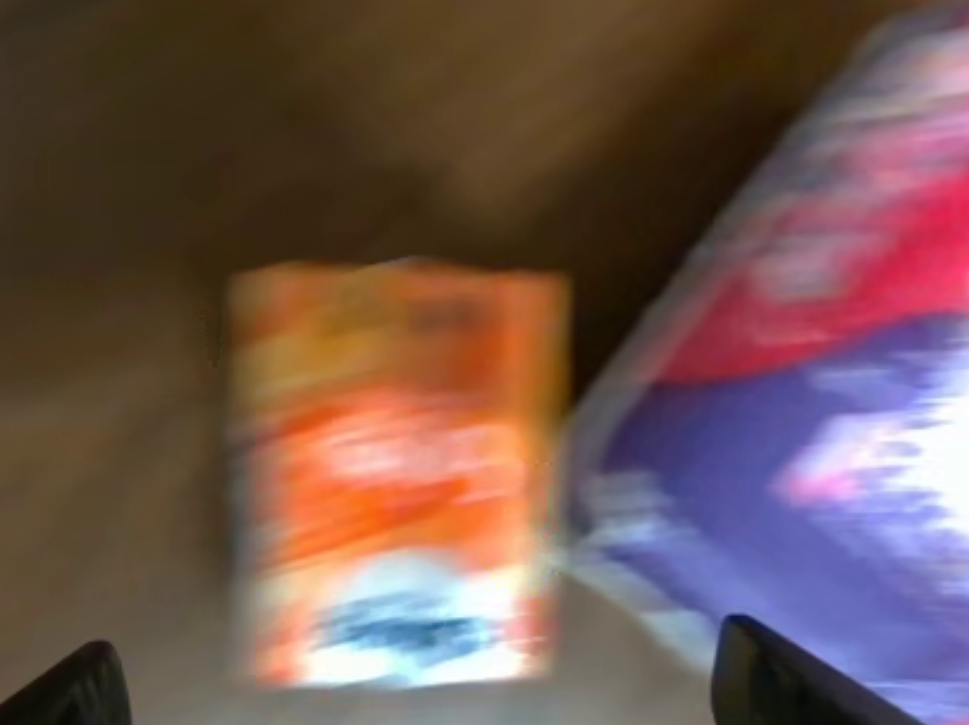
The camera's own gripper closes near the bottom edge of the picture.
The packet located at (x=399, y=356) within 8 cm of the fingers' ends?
yes
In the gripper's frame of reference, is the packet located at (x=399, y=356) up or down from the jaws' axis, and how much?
up 2.4 cm
